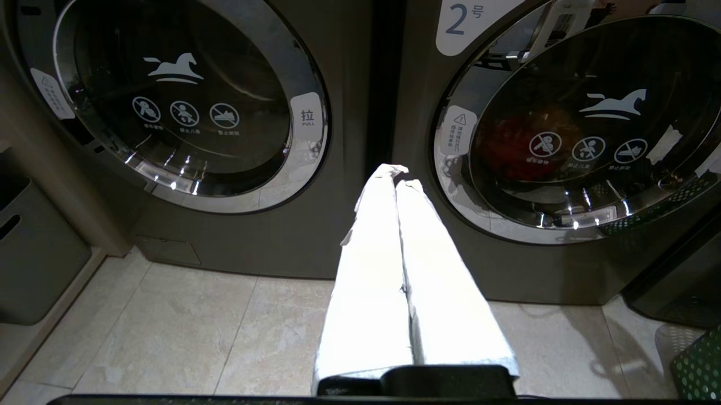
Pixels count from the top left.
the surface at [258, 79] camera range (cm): 64.3
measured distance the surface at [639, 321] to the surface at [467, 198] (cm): 71.7
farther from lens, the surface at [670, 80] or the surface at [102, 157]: surface at [102, 157]
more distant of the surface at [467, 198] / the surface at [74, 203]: surface at [74, 203]
